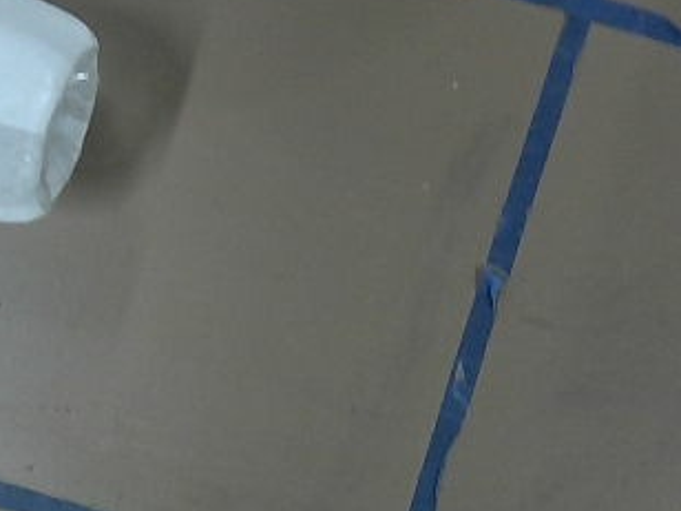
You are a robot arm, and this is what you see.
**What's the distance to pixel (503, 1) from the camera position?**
Around 379 mm

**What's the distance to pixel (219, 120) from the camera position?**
Around 377 mm

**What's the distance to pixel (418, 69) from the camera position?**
Around 379 mm

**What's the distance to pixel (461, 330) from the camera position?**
Around 387 mm

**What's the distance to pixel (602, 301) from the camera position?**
Around 389 mm

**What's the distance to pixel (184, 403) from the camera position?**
Around 383 mm

